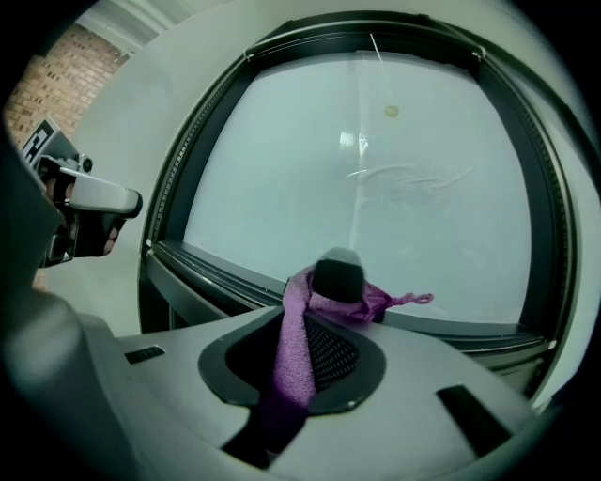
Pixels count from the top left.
does the spot at x=250, y=215 sit further than 20 centimetres away from the lens
Return a boolean.
True
Estimate the camera's range to the cloth seen at x=293, y=343. Answer in a sentence.
The z-distance from the camera to the cloth seen at x=293, y=343 is 9.1 centimetres.
Checking: how far is the spot at x=270, y=266 from my camera right now? Answer in a sentence.
The range from the camera to the spot at x=270, y=266 is 22.7 centimetres.
Which of these two is further from the camera: the spot at x=414, y=276, the spot at x=357, y=147? Answer in a sentence.
Between the spot at x=414, y=276 and the spot at x=357, y=147, the object deeper in the scene is the spot at x=357, y=147.
depth of the spot at x=315, y=215
Answer in a sentence.
The spot at x=315, y=215 appears at a camera distance of 21.4 centimetres.
